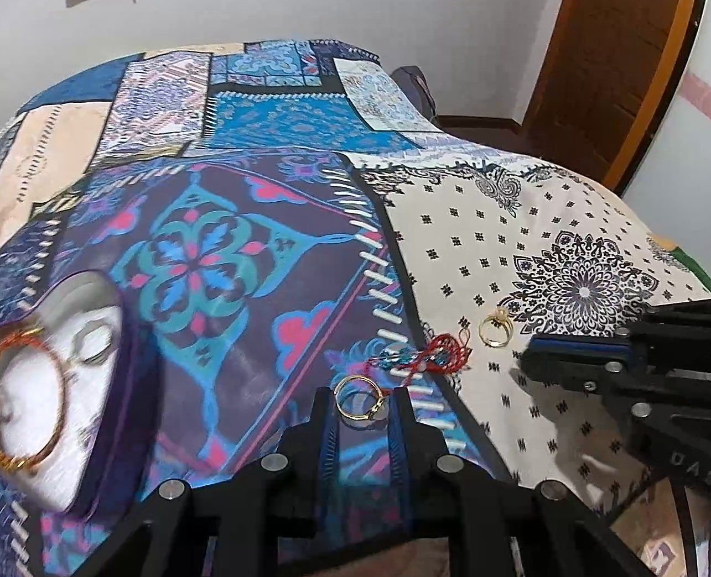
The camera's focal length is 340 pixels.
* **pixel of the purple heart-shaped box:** <111, 399>
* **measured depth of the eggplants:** Not in frame
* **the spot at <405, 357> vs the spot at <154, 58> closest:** The spot at <405, 357>
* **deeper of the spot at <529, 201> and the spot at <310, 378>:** The spot at <529, 201>
